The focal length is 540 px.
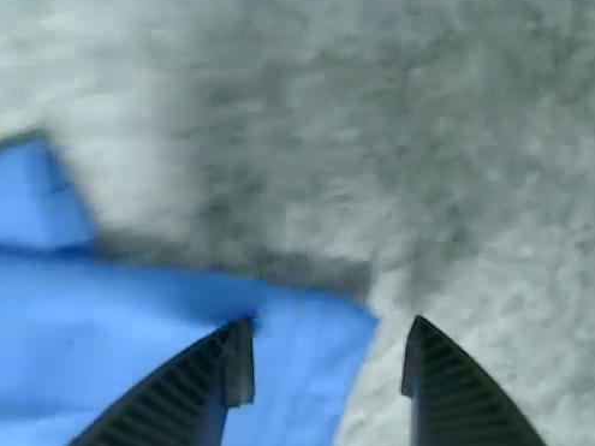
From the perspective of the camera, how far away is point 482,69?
11.5 cm

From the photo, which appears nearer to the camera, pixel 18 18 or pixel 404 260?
pixel 18 18

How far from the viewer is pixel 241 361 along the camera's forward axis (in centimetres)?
11.5

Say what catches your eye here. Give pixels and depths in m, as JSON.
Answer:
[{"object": "blue shirt", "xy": [81, 338], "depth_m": 0.119}]

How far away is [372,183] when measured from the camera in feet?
0.400

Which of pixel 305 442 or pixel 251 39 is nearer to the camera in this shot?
pixel 251 39

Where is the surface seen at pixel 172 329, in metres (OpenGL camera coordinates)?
(-0.029, -0.024, -0.122)

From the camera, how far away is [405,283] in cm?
13.1

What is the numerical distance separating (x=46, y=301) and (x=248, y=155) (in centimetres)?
5.3

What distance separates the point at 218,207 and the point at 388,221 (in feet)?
0.129

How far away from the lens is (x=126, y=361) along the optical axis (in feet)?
0.412

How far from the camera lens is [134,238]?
0.123 m

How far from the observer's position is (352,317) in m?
0.119

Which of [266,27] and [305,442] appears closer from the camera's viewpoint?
[266,27]

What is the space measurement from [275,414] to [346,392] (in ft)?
0.062

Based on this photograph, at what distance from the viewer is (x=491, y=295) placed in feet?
0.437

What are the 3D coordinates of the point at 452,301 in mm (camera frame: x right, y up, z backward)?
(38, -19, -133)

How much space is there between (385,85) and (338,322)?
0.170 ft
